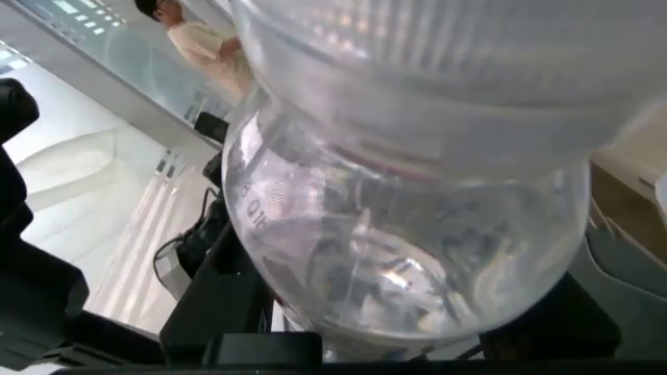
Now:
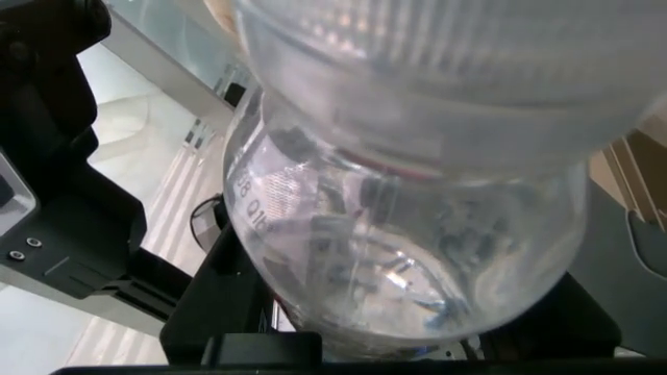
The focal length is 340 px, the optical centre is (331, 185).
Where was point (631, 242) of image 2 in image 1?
[587, 247]
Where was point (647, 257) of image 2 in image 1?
[602, 261]
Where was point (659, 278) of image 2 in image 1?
[613, 280]
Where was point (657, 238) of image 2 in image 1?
[609, 241]
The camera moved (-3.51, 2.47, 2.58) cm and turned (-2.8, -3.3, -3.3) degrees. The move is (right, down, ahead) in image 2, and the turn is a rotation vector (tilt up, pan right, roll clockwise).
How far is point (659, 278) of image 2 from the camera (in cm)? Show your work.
Match in image 1: (613, 280)
Lens distortion: small
Without the rotation = (613, 280) rotated by (2.8, 3.3, 3.3) degrees = (638, 284)
Disparity in x = 638 − 659 = -21 px
Pixels from centre = 638 − 331 = 307 px
Depth = (focal length × move right − pixels from centre × move ahead) ÷ disparity = (340 × (-3.51) − 307 × 2.58) ÷ (-21) = (-1193.4 − 792.06) ÷ (-21) = -1985.46 ÷ (-21) = 94.5 cm
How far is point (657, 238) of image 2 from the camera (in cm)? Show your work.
Match in image 1: (609, 241)
Lens distortion: small
Without the rotation = (609, 241) rotated by (2.8, 3.3, 3.3) degrees = (637, 244)
Disparity in x = 637 − 657 = -20 px
Pixels from centre = 637 − 331 = 306 px
Depth = (focal length × move right − pixels from centre × move ahead) ÷ disparity = (340 × (-3.51) − 306 × 2.58) ÷ (-20) = (-1193.4 − 789.48) ÷ (-20) = -1982.88 ÷ (-20) = 99.1 cm
